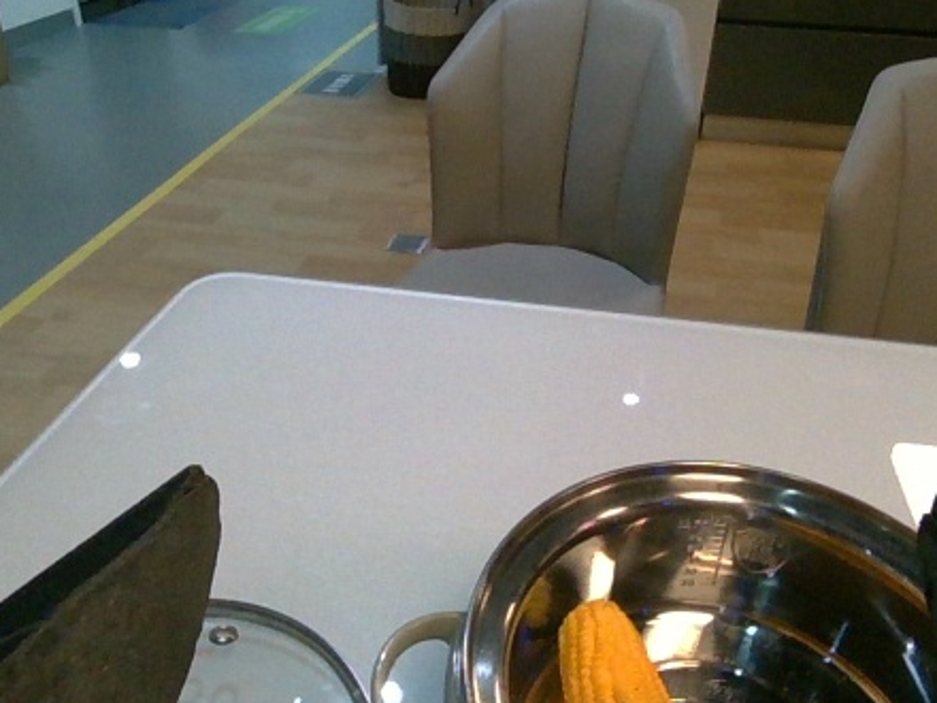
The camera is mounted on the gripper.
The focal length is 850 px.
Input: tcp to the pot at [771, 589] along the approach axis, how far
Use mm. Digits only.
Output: 218
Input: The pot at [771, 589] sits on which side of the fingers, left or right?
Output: right
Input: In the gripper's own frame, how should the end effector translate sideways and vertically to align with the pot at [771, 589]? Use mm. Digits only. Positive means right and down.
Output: [131, 250]
